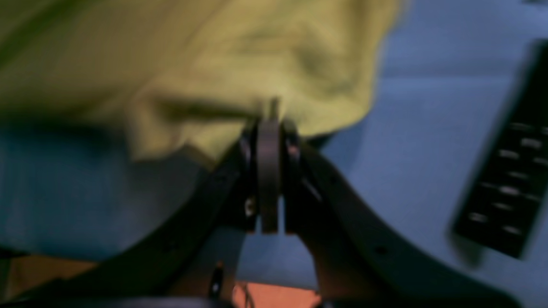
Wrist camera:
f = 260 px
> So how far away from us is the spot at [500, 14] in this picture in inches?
7.7 inches.
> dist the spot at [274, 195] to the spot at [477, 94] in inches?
7.5 inches.
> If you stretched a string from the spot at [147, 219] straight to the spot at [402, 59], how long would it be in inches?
9.8 inches.
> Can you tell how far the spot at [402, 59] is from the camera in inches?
8.1 inches.
